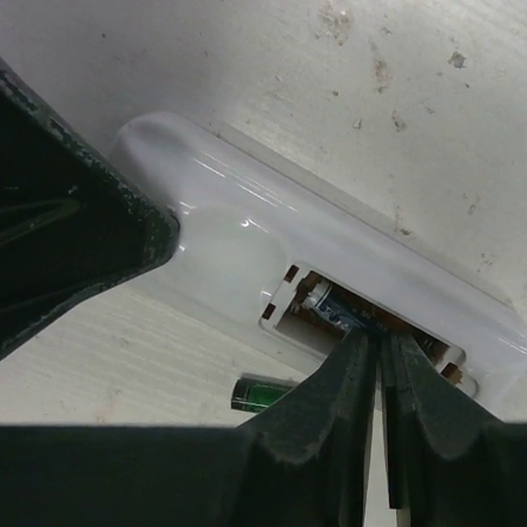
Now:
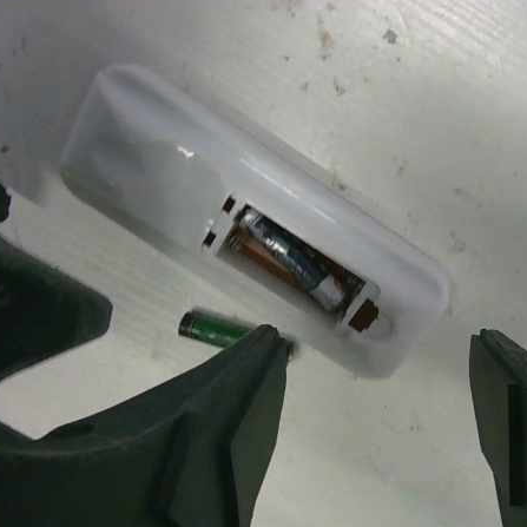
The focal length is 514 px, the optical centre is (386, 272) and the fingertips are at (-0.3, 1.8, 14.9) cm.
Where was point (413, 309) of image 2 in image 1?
[497, 369]
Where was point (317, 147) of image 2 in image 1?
[375, 191]
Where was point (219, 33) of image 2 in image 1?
[254, 69]
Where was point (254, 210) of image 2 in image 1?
[317, 275]
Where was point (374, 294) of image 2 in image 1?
[458, 358]
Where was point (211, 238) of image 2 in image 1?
[270, 310]
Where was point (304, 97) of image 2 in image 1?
[358, 136]
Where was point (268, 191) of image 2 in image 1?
[333, 253]
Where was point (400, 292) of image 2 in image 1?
[487, 352]
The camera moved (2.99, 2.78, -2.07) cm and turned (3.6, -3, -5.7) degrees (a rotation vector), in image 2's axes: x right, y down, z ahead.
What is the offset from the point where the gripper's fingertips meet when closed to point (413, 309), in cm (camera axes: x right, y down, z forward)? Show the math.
In image 1: (497, 369)
Lens distortion: small
With the camera's turn undone = (497, 369) rotated by (-3.6, 3, 5.7) degrees = (515, 417)
Parallax in y = 417 − 309 = 108 px
Pixels from centre = 417 − 272 = 145 px
Depth = (focal length × move down − pixels from centre × move ahead) / parallax = (514 × 2.78 − 145 × (-2.07)) / 108 = (1428.92 − (-300.15)) / 108 = 1729.07 / 108 = 16.0 cm
Right of the camera = (x − centre x) × depth / focal length = (413 − 386) × 16.0 / 514 = 0.8 cm
Down from the camera = (y − centre y) × depth / focal length = (309 − 272) × 16.0 / 514 = 1.2 cm
Offset = (right, down, depth) − fingertips = (0.8, 1.2, 16.0) − (-0.3, 1.8, 14.9) = (1.1, -0.6, 1.1) cm
Would closing now pinch that exact spot? maybe
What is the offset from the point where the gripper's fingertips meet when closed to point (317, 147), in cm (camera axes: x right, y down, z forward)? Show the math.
In image 1: (375, 191)
Lens distortion: small
With the camera's turn undone = (375, 191) rotated by (-3.6, 3, 5.7) degrees = (408, 224)
Parallax in x = 408 − 317 = 91 px
Pixels from centre = 408 − 386 = 22 px
Depth = (focal length × move right − pixels from centre × move ahead) / parallax = (514 × 2.99 − 22 × (-2.07)) / 91 = (1536.86 − (-45.54)) / 91 = 1582.4 / 91 = 17.4 cm
Right of the camera = (x − centre x) × depth / focal length = (317 − 386) × 17.4 / 514 = -2.3 cm
Down from the camera = (y − centre y) × depth / focal length = (147 − 272) × 17.4 / 514 = -4.2 cm
Offset = (right, down, depth) − fingertips = (-2.3, -4.2, 17.4) − (-0.3, 1.8, 14.9) = (-2.0, -6.0, 2.5) cm
Would closing now pinch that exact spot? no
